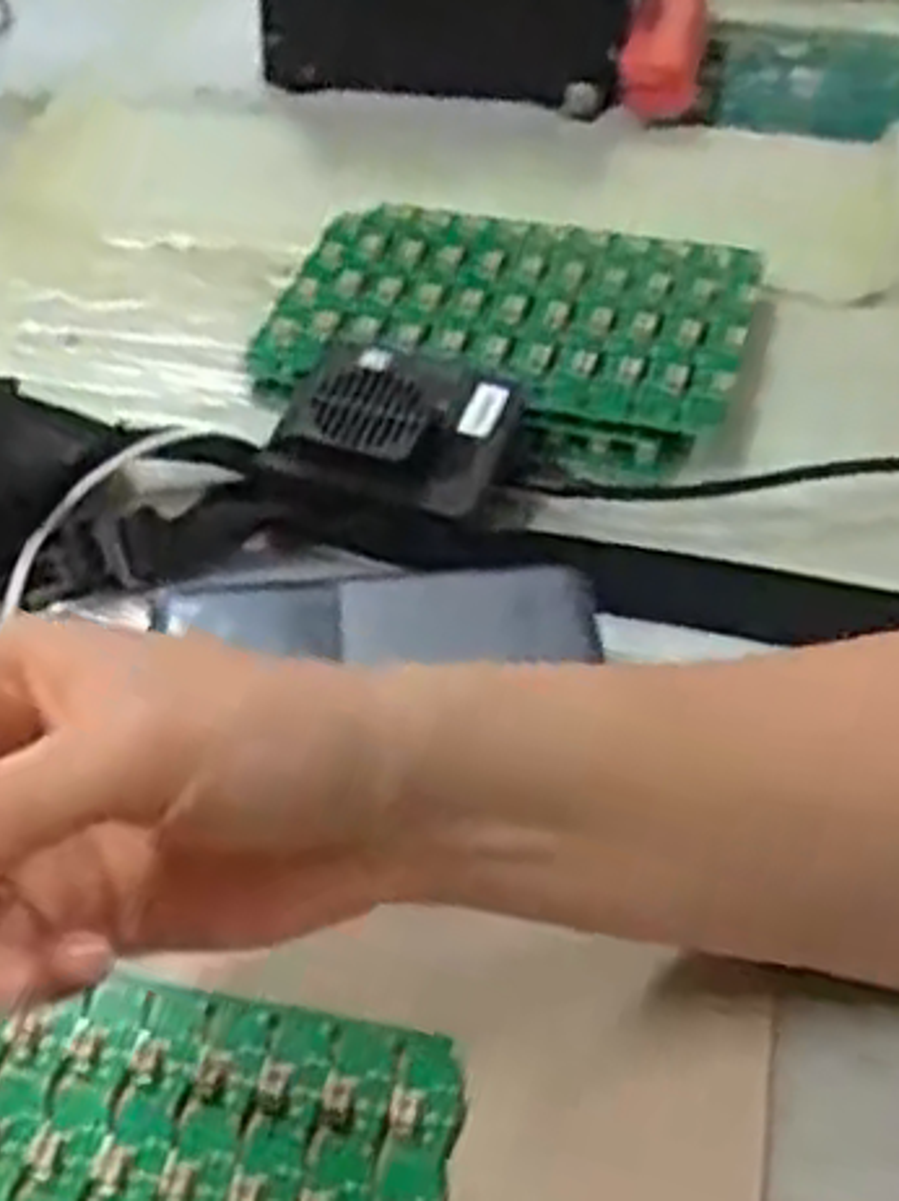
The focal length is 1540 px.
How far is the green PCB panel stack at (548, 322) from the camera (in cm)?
61.3
